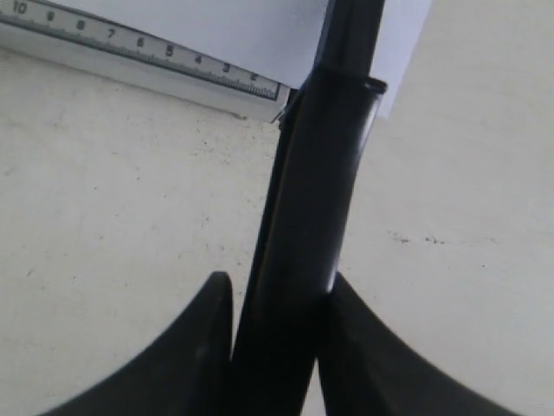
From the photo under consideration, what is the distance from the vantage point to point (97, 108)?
0.595ft

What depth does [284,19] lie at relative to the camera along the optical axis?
5.89 inches

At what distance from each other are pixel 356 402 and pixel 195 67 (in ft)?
0.383

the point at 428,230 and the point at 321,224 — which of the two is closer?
the point at 321,224

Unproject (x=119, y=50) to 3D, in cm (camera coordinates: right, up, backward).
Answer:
(-5.3, 4.7, -14.6)

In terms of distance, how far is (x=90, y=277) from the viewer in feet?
0.593

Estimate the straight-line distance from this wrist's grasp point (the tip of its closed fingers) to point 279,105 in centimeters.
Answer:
7.0

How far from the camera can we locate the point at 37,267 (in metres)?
0.179

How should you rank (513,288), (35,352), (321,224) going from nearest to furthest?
(321,224) < (35,352) < (513,288)

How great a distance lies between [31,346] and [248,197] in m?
0.108

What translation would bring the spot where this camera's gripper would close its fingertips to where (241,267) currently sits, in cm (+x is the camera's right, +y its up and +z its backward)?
(-1.5, -0.2, -6.7)

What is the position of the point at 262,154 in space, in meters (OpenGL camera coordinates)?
(-0.006, 0.016, -0.189)

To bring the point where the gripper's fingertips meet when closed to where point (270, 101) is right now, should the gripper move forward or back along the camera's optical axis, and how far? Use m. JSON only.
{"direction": "forward", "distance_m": 0.031}

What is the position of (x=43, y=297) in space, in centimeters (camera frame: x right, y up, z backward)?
(-9.6, -4.4, -17.9)

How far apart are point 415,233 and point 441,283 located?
2.6 centimetres

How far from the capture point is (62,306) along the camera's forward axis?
0.589 ft

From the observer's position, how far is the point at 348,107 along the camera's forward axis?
8.3 centimetres

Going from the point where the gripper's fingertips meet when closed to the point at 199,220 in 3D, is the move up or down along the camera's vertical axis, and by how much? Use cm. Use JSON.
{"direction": "up", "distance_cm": 1.9}

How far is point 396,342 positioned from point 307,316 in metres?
0.018

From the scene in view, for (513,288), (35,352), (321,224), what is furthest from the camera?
(513,288)

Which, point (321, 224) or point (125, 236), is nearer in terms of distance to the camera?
point (321, 224)

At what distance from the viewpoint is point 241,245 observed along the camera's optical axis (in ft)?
0.615

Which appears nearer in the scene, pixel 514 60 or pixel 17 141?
pixel 17 141

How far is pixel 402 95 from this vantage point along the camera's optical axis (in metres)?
0.195

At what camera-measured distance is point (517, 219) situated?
0.659 feet

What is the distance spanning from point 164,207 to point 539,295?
177 mm
